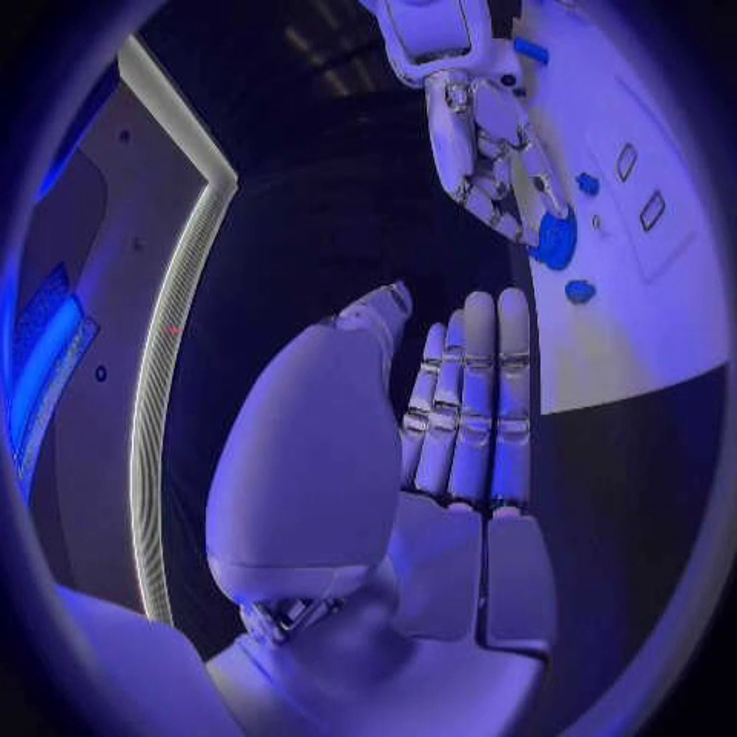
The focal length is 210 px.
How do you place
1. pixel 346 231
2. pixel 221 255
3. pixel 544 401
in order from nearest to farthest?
pixel 544 401, pixel 346 231, pixel 221 255

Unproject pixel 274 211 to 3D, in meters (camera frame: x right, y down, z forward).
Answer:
(-0.542, -0.696, 0.957)

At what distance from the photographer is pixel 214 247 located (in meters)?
1.095

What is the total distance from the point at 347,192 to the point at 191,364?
1089mm

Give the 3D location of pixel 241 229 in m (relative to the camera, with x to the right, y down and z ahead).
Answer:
(-0.798, -0.679, 1.023)

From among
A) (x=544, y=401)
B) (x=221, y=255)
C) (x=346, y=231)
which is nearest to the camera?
(x=544, y=401)

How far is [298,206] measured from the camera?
896 mm

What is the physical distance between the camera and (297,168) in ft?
3.313

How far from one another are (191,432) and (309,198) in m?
1.119

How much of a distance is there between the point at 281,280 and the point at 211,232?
3.223 feet

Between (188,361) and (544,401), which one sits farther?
(188,361)

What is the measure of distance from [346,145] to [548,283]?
124.7 centimetres

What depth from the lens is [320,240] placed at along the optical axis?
787 mm

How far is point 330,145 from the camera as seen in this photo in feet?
3.192

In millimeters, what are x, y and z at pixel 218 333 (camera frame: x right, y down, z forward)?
(-754, -131, 855)

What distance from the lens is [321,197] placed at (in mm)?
860

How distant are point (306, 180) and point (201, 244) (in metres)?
0.841

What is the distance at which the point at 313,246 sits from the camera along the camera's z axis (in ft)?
2.589

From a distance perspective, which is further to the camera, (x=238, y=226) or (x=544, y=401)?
(x=238, y=226)

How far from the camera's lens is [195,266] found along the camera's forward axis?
101.7cm

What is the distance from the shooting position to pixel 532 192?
212mm

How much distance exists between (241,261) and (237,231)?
299 mm
